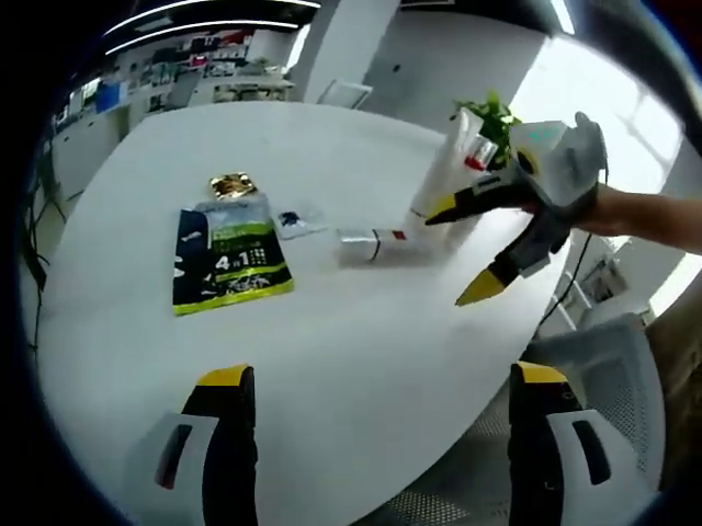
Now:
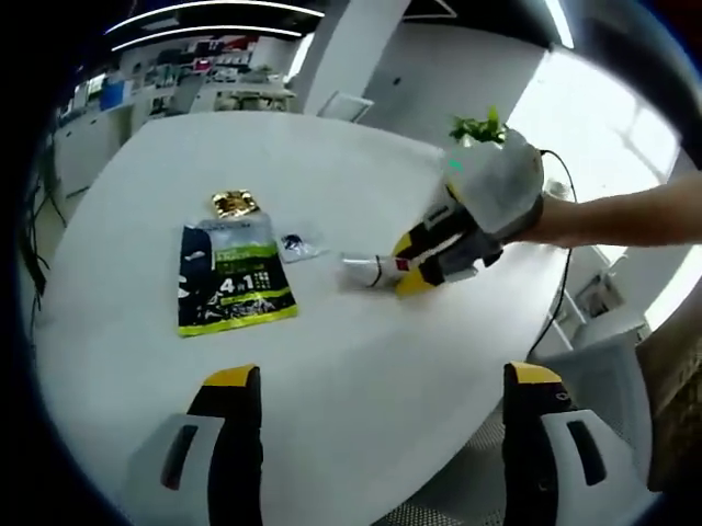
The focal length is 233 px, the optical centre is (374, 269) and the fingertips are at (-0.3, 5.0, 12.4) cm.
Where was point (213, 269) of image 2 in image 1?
[209, 247]
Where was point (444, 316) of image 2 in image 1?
[446, 294]
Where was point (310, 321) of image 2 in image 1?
[307, 296]
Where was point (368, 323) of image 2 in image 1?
[367, 299]
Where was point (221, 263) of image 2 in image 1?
[217, 242]
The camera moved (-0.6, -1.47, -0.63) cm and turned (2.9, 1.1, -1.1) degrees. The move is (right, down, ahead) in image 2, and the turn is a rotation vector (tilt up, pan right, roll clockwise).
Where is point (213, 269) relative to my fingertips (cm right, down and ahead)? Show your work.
Match in image 1: (209, 247)
Lens distortion: too large to triangulate
Estimated depth: about 19.5 cm
Right of the camera: about -16.5 cm
Down from the camera: about 0.0 cm
From the fingertips = (right, down, depth) - fingertips = (-16.5, 0.0, 19.5) - (-0.3, 5.0, 12.4) = (-16.2, -5.0, 7.1) cm
Between the fingers? no
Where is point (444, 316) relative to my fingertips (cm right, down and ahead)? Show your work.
Match in image 1: (446, 294)
Lens distortion: small
Without the rotation = (446, 294) rotated by (-2.9, -1.1, 1.1) degrees = (441, 307)
Shift in y = 307 - 316 = -9 px, too small to triangulate
Estimated depth: about 27.7 cm
Right of the camera: about 8.7 cm
Down from the camera: about 5.8 cm
From the fingertips = (right, down, depth) - fingertips = (8.7, 5.8, 27.7) - (-0.3, 5.0, 12.4) = (9.0, 0.8, 15.3) cm
Between the fingers? no
